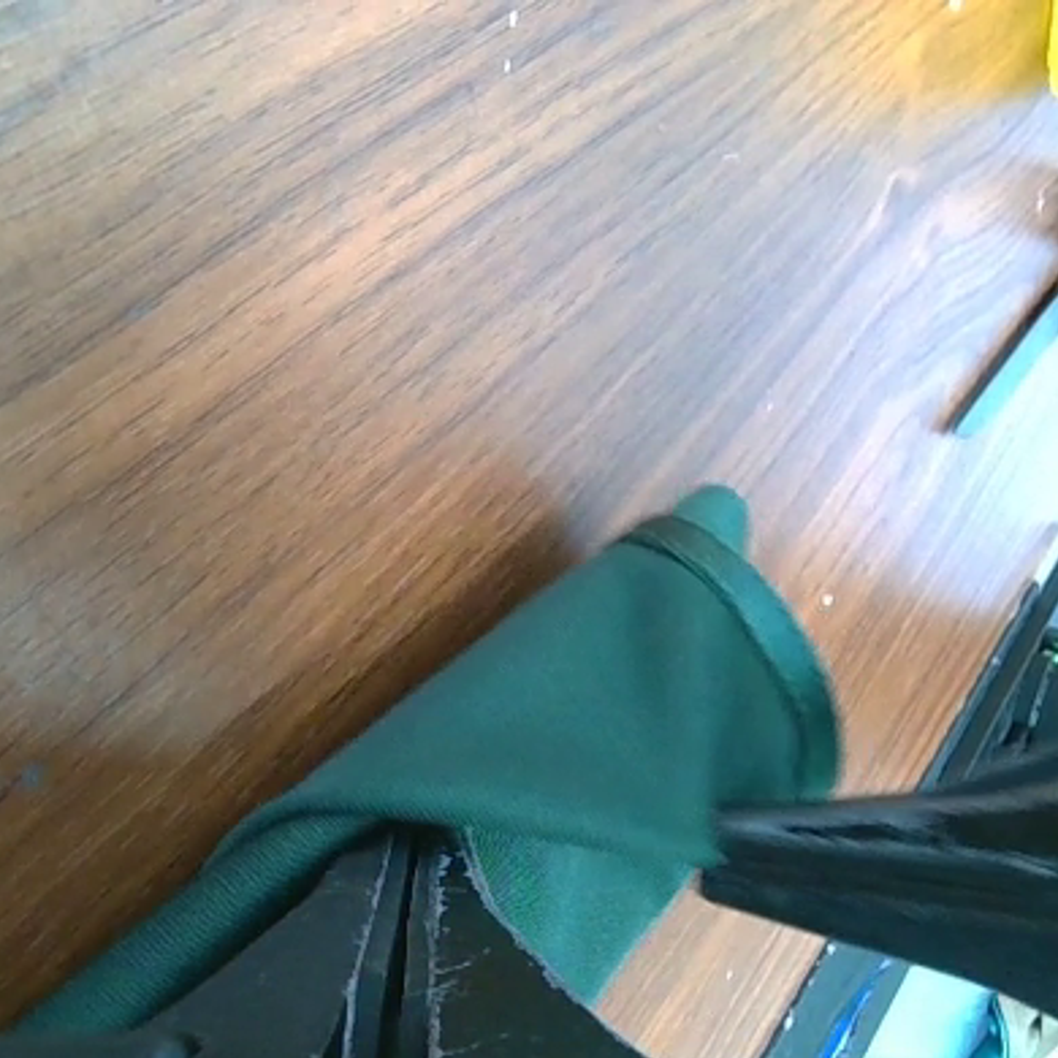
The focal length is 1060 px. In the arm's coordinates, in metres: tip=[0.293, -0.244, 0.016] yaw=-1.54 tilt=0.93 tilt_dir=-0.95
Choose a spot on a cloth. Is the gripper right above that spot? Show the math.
Cloth: at (652, 693)
Where the gripper would land: (414, 834)
Error right in the image ≈ 0.024 m
Error up in the image ≈ 0.020 m
Image right, in the arm's axes = (cos(yaw), sin(yaw)) = (cos(-1.54), sin(-1.54)) = (0.031, -1.000)
Image up, in the arm's axes = (-sin(yaw), cos(yaw)) = (1.000, 0.031)
Move = error right · image right + error up · image up = 0.024 · (0.031, -1.000) + 0.020 · (1.000, 0.031) = (0.021, -0.023) m
Goal = tip + move = (0.293, -0.244) + (0.021, -0.023) = (0.314, -0.267) m
Distance to move = √(0.021² + (-0.023)²) = 0.031 m
Lined up (within 0.02 m)? 0.031 ≥ 0.02, so no
